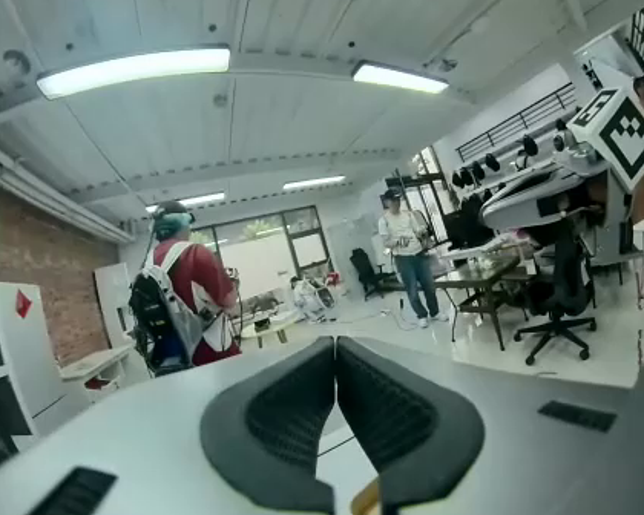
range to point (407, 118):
3274 mm
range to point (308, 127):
2945 mm
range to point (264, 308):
5568 mm
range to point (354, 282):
5998 mm
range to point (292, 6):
1098 mm
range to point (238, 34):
1236 mm
